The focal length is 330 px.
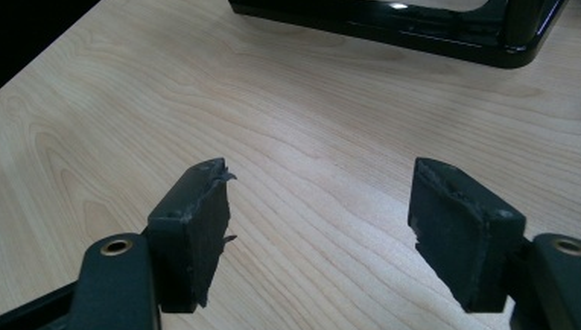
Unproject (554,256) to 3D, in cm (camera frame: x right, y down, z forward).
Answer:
(4.8, 1.7, 6.0)

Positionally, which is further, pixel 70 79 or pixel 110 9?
pixel 110 9

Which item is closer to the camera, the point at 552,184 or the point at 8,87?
the point at 552,184

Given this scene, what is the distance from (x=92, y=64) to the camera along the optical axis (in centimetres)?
38.8

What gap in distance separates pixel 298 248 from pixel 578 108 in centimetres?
16.3

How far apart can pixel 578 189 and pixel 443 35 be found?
0.116 meters

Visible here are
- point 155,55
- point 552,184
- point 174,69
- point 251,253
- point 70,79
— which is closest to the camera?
point 552,184

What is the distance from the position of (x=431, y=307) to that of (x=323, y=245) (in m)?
0.059

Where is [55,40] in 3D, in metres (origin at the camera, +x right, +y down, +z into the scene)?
(-0.333, -0.177, 0.467)

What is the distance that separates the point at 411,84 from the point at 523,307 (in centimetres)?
17.2

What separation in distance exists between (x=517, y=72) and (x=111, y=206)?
29.0 cm

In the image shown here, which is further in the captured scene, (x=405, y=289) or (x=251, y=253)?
(x=251, y=253)

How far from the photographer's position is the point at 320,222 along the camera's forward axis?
0.186 meters

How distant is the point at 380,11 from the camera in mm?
241

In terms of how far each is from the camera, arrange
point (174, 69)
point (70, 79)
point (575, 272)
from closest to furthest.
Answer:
1. point (575, 272)
2. point (174, 69)
3. point (70, 79)

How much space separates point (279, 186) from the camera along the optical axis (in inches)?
8.20

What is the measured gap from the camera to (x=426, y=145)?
18.7cm

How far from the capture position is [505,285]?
6.8 cm

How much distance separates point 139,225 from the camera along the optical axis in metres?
0.233

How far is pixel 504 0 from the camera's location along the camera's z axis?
20.5 centimetres

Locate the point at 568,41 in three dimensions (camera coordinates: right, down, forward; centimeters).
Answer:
(16.0, -7.1, 18.8)

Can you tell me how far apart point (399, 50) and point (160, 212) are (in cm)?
21.1

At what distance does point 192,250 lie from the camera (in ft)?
0.225
